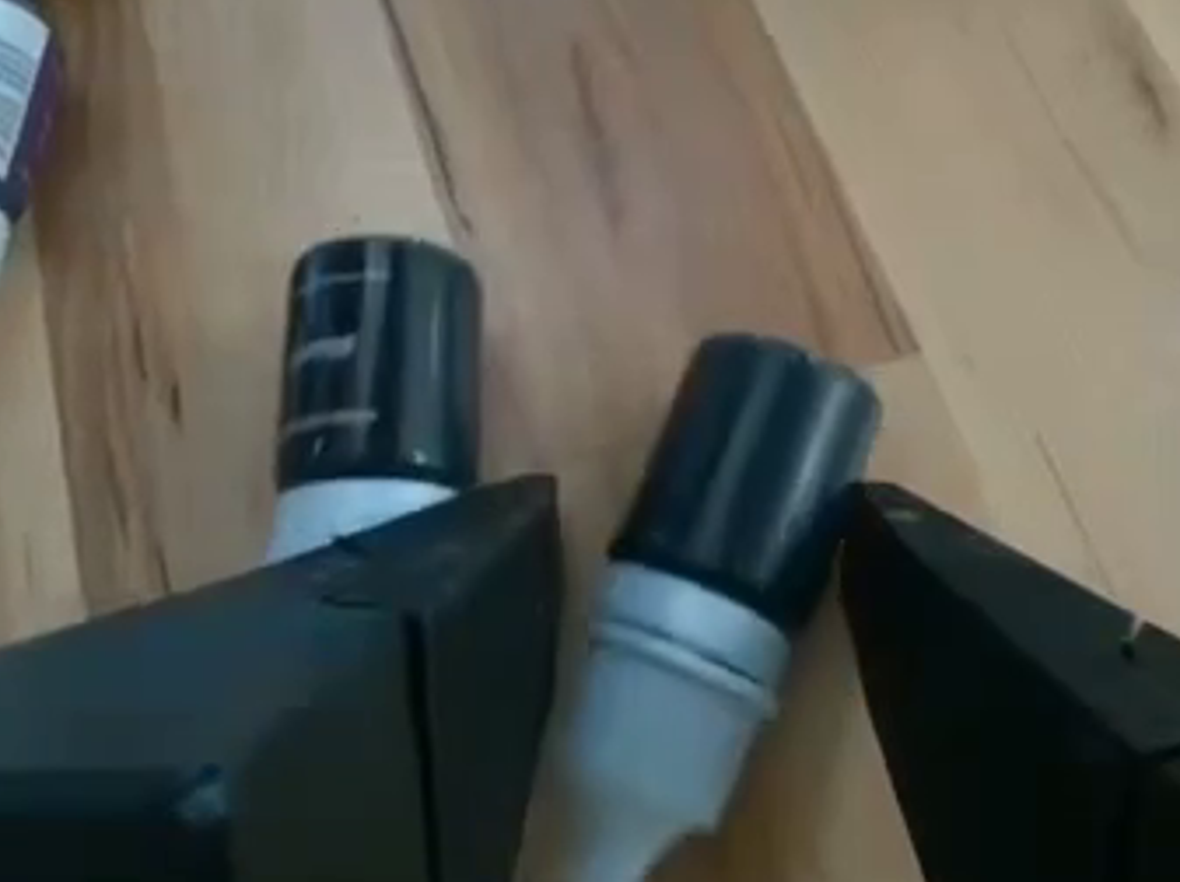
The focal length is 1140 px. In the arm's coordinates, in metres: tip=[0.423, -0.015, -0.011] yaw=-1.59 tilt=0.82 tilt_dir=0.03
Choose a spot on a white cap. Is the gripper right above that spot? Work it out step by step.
White cap: pixel (670, 705)
Going straight down, the gripper lands at: (719, 525)
Offset right in the picture ≈ -0.005 m
Offset up in the picture ≈ -0.018 m
Picture right, in the arm's axes = (cos(yaw), sin(yaw)) = (cos(-1.59), sin(-1.59)) = (-0.019, -1.000)
Picture up, in the arm's axes = (-sin(yaw), cos(yaw)) = (1.000, -0.019)
Move = offset right × picture right + offset up × picture up = -0.005 × (-0.019, -1.000) + (-0.018) × (1.000, -0.019) = (-0.018, 0.005) m
New position = tip + move = (0.423, -0.015) + (-0.018, 0.005) = (0.405, -0.010) m
Distance to move = √((-0.018)² + 0.005²) = 0.019 m
Lined up (within 0.02 m)? 0.019 < 0.02, so yes
